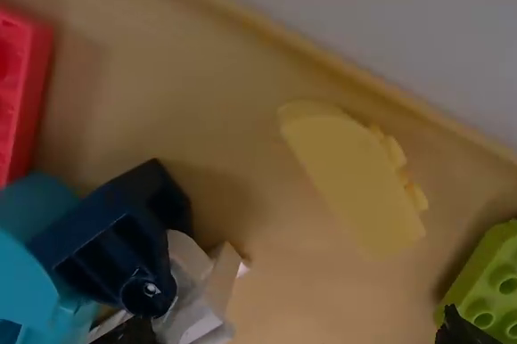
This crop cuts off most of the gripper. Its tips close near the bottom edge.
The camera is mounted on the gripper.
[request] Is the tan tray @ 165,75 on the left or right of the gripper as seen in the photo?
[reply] Left, as far as I can tell.
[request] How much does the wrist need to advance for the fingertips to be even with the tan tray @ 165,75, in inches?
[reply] Around 1.8 inches to go.
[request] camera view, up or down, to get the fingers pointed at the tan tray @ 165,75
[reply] Up, in its own frame.
